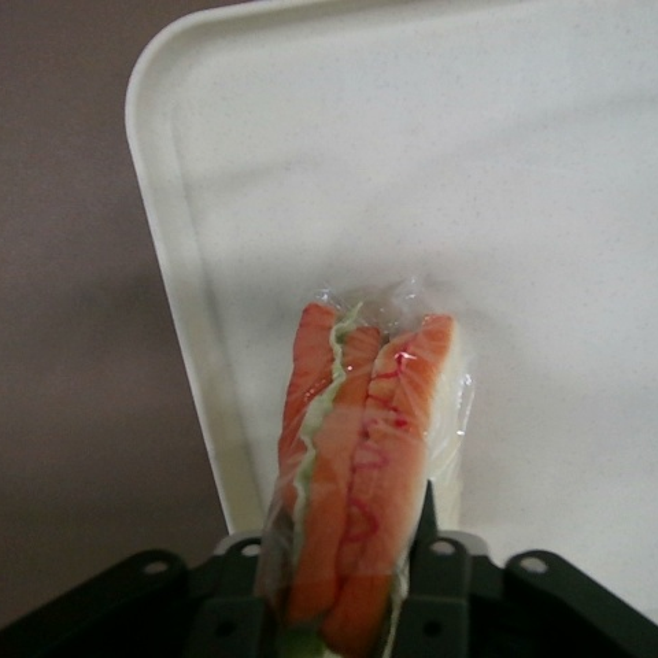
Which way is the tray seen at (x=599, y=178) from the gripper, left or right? right
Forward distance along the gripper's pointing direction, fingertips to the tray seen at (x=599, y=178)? ~0.036 metres
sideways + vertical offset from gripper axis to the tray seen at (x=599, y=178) right: 0.080 metres and up: 0.102 metres
